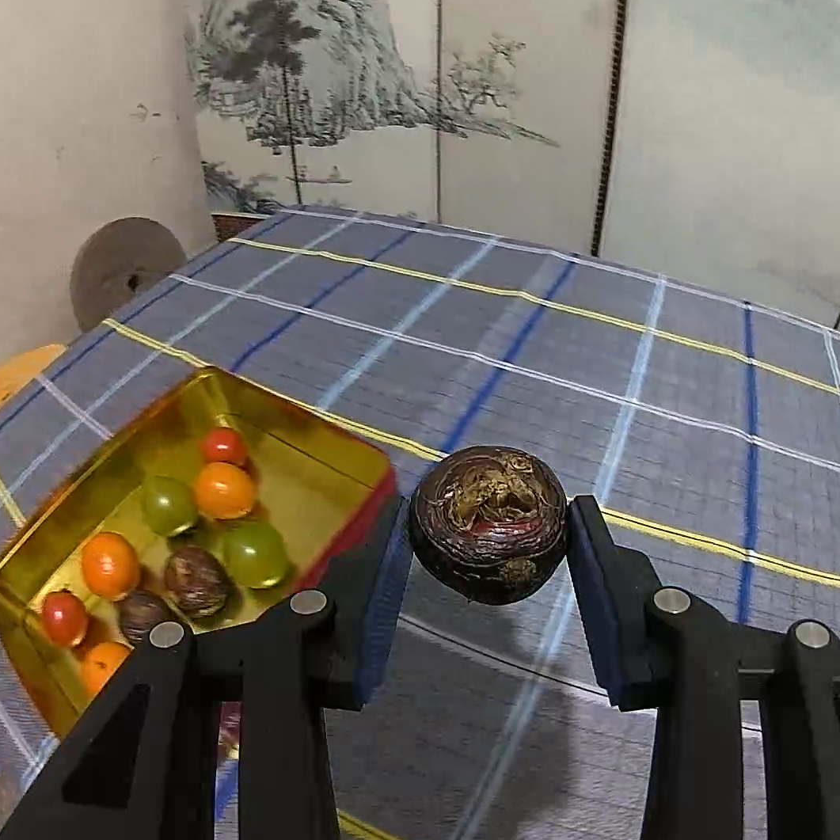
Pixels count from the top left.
### With +z pointing forward from the camera, does the dark brown round fruit seen at column 489, row 522 have the greater z coordinate compared with the folding painted screen?
no

### Which way, left or right in the camera's view, would the dark brown round fruit seen at column 489, row 522 move if kicked on the side turned toward the folding painted screen?
left

### Would pushing the folding painted screen to the right, as seen from the camera, move it toward the dark brown round fruit seen at column 489, row 522?
no

### Would the dark brown round fruit seen at column 489, row 522 need a longer hook than the folding painted screen to pull it in to the camera?
no

